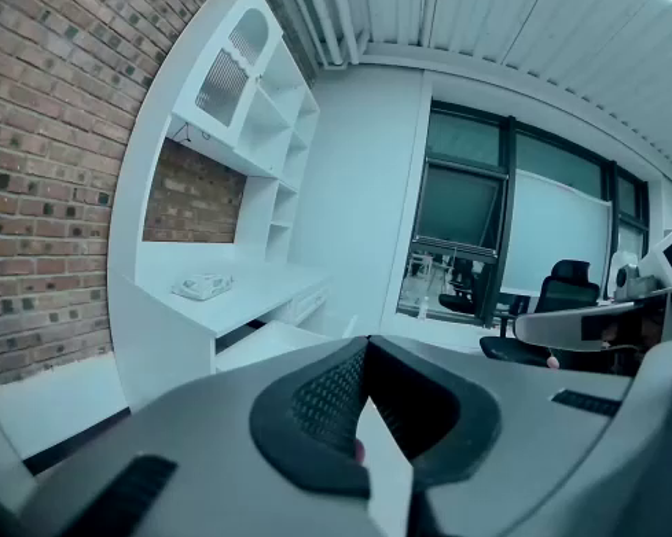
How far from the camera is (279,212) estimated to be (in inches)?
53.64

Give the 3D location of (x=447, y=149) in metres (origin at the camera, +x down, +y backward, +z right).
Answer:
(-1.198, -1.693, 1.112)

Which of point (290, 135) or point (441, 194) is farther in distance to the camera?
point (441, 194)

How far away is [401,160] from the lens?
1.448m

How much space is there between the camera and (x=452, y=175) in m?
1.685

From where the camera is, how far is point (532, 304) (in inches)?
62.15

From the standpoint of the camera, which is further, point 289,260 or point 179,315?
point 289,260

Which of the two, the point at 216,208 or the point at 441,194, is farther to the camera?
the point at 441,194

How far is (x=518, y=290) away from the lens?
1.604m

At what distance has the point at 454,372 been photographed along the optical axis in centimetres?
6.8

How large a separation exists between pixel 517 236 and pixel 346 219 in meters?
1.659

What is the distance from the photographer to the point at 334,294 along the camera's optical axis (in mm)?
1660

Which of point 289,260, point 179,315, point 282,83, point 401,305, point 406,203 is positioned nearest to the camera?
point 179,315

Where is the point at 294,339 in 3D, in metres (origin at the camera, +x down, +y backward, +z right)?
(0.267, -0.769, -0.155)

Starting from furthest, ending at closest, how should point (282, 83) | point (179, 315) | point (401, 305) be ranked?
point (401, 305) > point (282, 83) > point (179, 315)

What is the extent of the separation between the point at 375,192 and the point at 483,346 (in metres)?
1.398

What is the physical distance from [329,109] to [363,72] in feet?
1.718

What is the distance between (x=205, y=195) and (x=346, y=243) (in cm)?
101.0

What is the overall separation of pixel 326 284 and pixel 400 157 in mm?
1149

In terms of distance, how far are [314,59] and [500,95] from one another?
182.1 centimetres

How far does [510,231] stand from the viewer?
1525mm

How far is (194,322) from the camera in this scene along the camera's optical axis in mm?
435

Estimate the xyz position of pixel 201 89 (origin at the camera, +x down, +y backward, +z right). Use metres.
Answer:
(-0.535, -0.457, -0.444)
